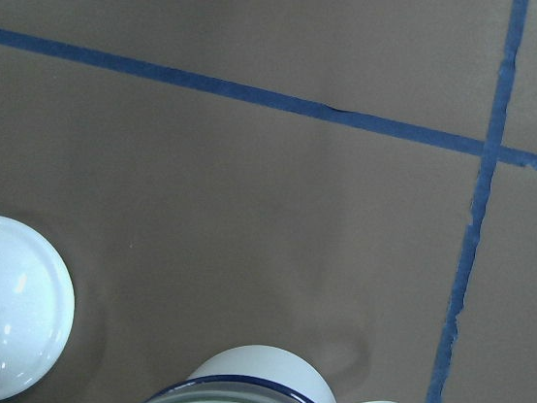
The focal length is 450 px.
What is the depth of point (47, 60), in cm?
27.7
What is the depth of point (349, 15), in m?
0.28
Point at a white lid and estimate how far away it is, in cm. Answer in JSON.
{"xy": [33, 282], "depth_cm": 26.0}
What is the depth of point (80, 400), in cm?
26.5
